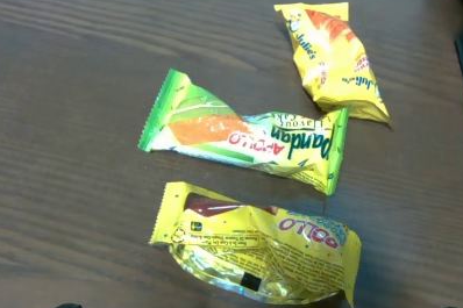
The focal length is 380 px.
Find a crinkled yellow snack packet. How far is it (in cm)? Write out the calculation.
Pixel: (276, 255)
Opposite edges: (155, 225), (356, 275)
Size in pixels = sqrt((356 - 155)^2 + (275 - 225)^2) = 207 px
Real size ≈ 10.3 cm
Distance = focal length * real size / size in pixels = 380 * 10.3 / 207 = 18.9 cm
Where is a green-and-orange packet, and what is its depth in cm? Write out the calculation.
Pixel: (284, 144)
Opposite edges: (153, 108), (342, 152)
Size in pixels = sqrt((342 - 153)^2 + (152 - 108)^2) = 194 px
Real size ≈ 12.0 cm
Distance = focal length * real size / size in pixels = 380 * 12.0 / 194 = 23.5 cm
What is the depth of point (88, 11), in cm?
30.8
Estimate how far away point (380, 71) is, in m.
0.303
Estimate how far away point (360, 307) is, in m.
0.199
